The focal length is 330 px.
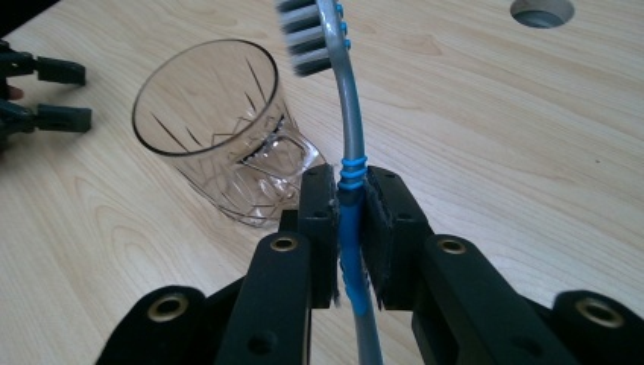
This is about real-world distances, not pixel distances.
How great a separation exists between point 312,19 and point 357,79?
0.686 feet

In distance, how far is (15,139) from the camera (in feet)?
1.082

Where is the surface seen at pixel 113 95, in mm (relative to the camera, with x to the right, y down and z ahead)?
(-215, -90, 338)

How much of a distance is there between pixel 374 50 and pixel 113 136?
0.256 metres

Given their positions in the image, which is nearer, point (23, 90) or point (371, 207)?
point (371, 207)

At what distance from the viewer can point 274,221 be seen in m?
0.224

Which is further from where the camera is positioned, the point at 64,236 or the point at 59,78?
the point at 59,78

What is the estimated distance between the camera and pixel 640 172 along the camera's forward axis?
8.17 inches

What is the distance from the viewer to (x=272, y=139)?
16.0 cm

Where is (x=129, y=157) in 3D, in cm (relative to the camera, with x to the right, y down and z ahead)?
(-17.0, -2.2, 29.1)

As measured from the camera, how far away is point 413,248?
0.253ft

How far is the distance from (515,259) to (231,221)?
0.614 feet

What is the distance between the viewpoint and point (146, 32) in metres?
0.384

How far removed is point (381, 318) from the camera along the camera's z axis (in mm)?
191

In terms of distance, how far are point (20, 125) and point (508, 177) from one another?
379 mm

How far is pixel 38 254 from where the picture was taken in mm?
256

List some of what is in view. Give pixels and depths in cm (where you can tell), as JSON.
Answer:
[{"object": "toothbrush", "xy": [350, 143], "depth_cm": 9.2}, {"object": "glass mug", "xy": [220, 137]}]

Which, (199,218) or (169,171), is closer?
(199,218)
